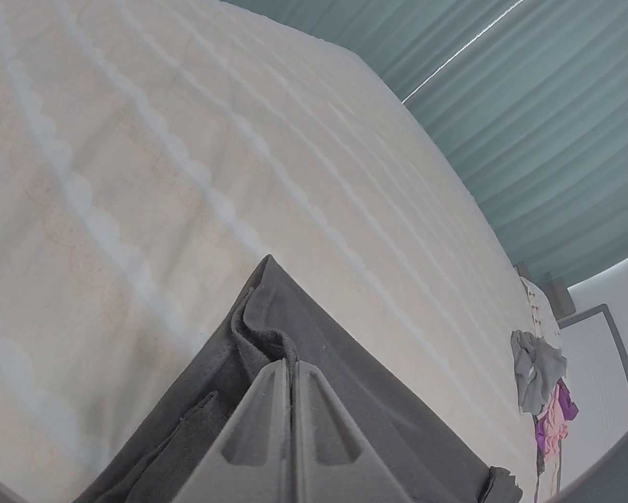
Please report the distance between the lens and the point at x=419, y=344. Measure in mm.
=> 260 mm.
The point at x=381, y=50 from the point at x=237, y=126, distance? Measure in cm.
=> 155 cm.
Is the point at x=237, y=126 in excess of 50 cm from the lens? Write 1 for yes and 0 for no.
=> 0
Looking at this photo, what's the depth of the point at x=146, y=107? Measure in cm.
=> 16 cm.
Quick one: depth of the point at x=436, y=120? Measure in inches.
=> 51 in.
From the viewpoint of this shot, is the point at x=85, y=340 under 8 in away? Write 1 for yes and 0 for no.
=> 1
